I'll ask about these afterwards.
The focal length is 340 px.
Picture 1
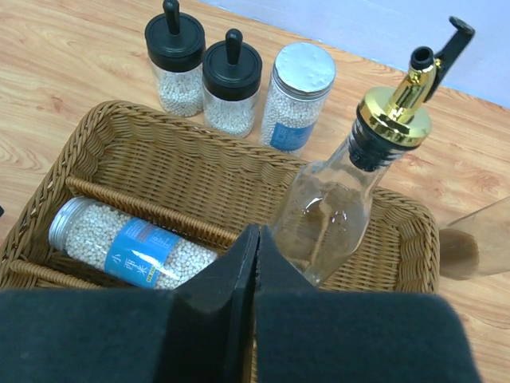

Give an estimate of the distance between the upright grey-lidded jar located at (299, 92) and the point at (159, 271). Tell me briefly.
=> Looks like 20.4 cm.
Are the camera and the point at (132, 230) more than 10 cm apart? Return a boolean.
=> True
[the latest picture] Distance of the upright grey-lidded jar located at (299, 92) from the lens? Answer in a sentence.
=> It's roughly 30.2 cm from the lens.
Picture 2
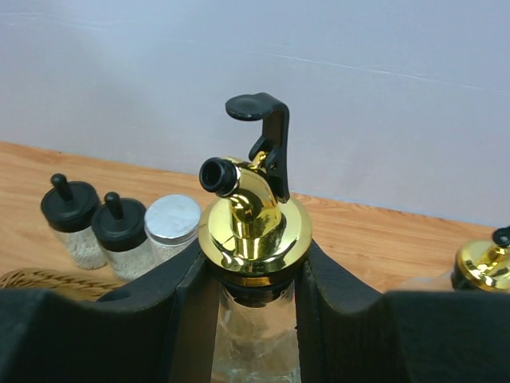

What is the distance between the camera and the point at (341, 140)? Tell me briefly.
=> Depth: 48.8 cm.
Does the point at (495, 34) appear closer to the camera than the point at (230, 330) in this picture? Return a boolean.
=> False
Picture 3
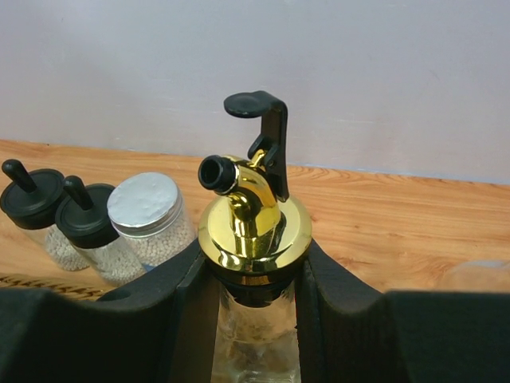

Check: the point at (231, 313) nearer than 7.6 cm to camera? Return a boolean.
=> False
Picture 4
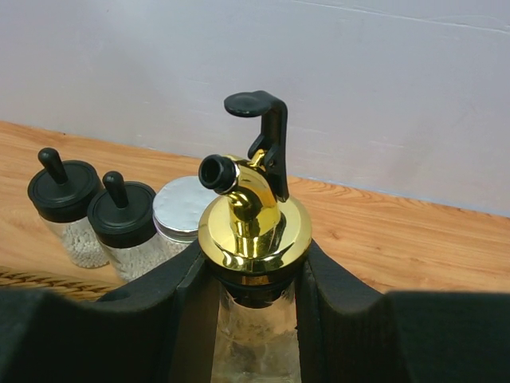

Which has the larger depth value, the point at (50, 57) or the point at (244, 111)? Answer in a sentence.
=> The point at (50, 57) is the more distant one.
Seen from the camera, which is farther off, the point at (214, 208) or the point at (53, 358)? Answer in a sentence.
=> The point at (214, 208) is the farther one.
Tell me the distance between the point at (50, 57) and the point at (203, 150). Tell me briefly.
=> approx 22.5 cm
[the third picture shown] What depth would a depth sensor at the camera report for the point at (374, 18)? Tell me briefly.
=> Around 32.5 cm.
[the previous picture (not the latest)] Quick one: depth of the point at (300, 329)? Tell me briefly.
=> 10.2 cm from the camera.
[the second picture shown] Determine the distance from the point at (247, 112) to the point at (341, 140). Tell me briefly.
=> Close to 42.8 cm.
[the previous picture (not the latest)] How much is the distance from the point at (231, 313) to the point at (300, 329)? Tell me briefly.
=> Straight line: 3.7 cm.
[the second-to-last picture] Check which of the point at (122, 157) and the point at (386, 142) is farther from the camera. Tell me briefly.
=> The point at (122, 157).
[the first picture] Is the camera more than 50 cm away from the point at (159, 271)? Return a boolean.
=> False
